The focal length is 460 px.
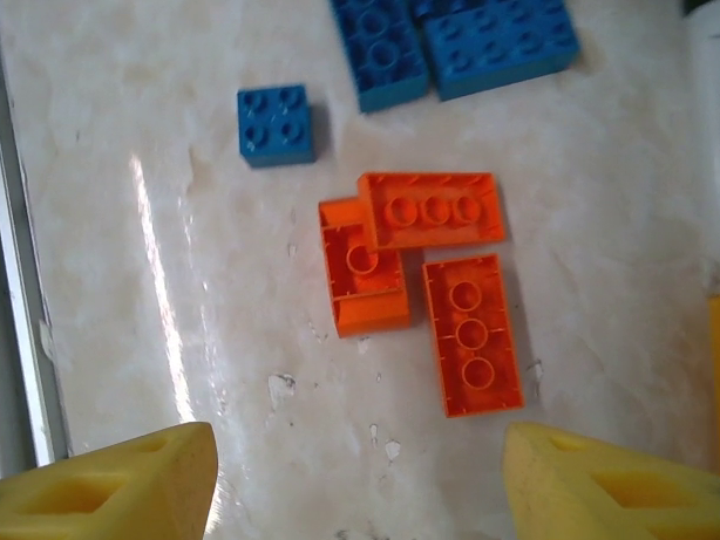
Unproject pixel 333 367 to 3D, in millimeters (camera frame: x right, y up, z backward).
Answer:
(-12, -44, -210)

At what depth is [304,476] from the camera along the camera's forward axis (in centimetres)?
20.5

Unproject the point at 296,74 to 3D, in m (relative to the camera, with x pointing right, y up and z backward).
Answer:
(-0.032, 0.098, -0.229)

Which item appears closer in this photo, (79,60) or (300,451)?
(300,451)

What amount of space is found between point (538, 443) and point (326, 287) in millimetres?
145

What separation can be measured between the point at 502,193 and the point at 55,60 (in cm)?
23.6

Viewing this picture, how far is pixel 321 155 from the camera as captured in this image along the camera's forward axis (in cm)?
22.4

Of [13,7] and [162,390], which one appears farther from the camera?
[13,7]

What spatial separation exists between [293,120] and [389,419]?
0.462 feet

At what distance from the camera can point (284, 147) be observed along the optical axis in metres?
0.20

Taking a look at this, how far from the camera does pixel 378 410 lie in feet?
0.68

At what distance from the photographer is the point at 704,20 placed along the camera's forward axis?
191 mm

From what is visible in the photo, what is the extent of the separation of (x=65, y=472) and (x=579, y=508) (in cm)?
7.7

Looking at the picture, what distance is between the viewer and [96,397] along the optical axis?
0.21 metres

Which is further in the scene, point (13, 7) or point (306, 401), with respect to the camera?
point (13, 7)

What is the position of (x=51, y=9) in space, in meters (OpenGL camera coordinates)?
(-0.161, 0.136, -0.238)

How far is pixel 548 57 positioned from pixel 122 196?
0.21m

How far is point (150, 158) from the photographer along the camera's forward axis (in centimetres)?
22.6

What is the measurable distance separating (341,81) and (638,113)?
145mm

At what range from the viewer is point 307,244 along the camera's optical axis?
8.59 inches

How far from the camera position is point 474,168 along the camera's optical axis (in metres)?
0.22
